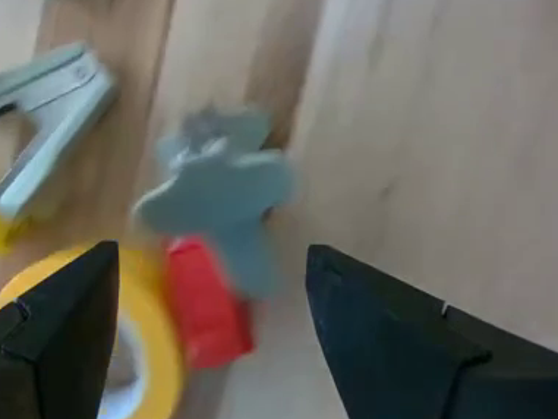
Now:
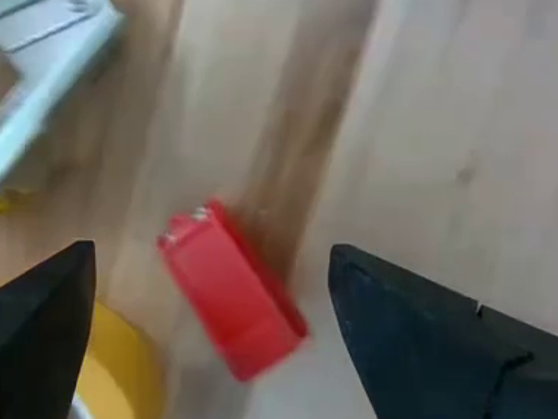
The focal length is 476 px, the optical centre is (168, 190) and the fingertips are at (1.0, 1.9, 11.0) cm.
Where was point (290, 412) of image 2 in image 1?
[257, 399]
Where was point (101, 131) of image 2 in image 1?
[101, 165]
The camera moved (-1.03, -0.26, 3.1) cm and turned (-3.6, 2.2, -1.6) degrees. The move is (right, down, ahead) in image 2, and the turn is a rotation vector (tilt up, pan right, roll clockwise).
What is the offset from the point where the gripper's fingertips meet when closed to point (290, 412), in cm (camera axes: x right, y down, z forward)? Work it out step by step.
Same point in image 1: (257, 399)
Lens distortion: small
With the camera's turn undone = (257, 399) rotated by (3.6, -2.2, 1.6) degrees = (231, 365)
Disparity in x = 231 - 290 = -59 px
Pixels from centre = 231 - 168 = 63 px
Depth = (focal length * move right - pixels from centre * move ahead) / disparity = (476 * (-1.03) - 63 * 3.1) / (-59) = (-490.28 - 195.3) / (-59) = -685.58 / (-59) = 11.6 cm
Right of the camera = (x - centre x) * depth / focal length = (290 - 168) * 11.6 / 476 = 3.0 cm
Down from the camera = (y - centre y) * depth / focal length = (412 - 190) * 11.6 / 476 = 5.4 cm
Offset = (right, down, depth) - fingertips = (3.0, 5.4, 11.6) - (1.0, 1.9, 11.0) = (2.0, 3.5, 0.6) cm
Between the fingers? no
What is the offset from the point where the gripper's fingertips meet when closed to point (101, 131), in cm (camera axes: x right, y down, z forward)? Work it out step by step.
Same point in image 1: (101, 165)
Lens distortion: small
With the camera's turn undone = (101, 165) rotated by (3.6, -2.2, 1.6) degrees = (83, 132)
Disparity in x = 83 - 101 = -18 px
Pixels from centre = 83 - 168 = -85 px
Depth = (focal length * move right - pixels from centre * move ahead) / disparity = (476 * (-1.03) - (-85) * 3.1) / (-18) = (-490.28 - (-263.5)) / (-18) = -226.78 / (-18) = 12.6 cm
Right of the camera = (x - centre x) * depth / focal length = (101 - 168) * 12.6 / 476 = -1.8 cm
Down from the camera = (y - centre y) * depth / focal length = (131 - 190) * 12.6 / 476 = -1.6 cm
Offset = (right, down, depth) - fingertips = (-1.8, -1.6, 12.6) - (1.0, 1.9, 11.0) = (-2.8, -3.5, 1.6) cm
Between the fingers? no
